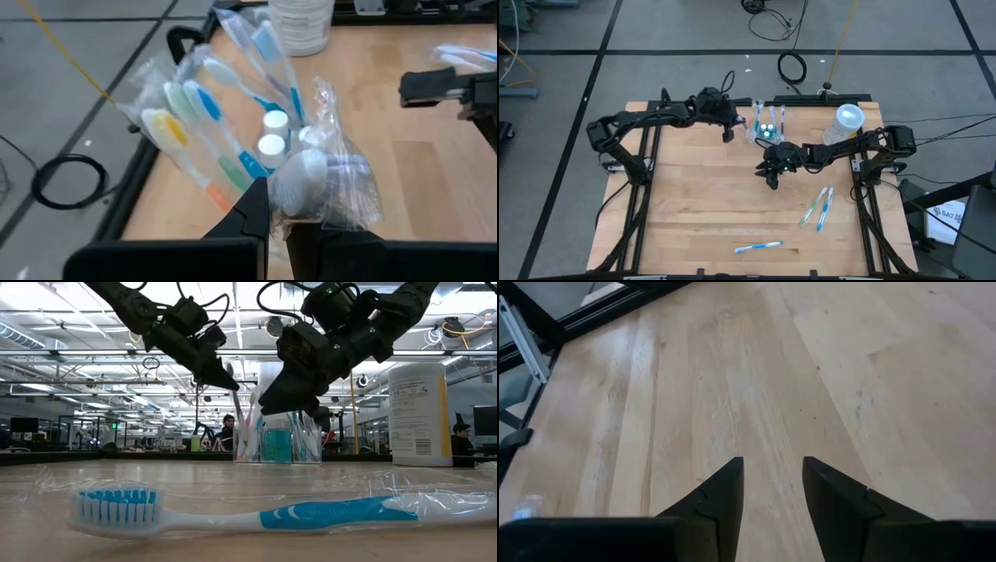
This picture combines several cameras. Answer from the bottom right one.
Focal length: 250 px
Between the station near (772, 476) and the point at (602, 296), the one closer to the camera is the station near (772, 476).
The depth at the point at (938, 512) is 15 centimeters.
The point at (755, 451) sits 22 centimeters from the camera.
Measured from the camera, the point at (605, 421) is 32 centimeters away.
The distance from the camera to the point at (627, 343) is 41 centimeters.
The point at (602, 296) and the station near (772, 476) sit about 53 centimeters from each other.
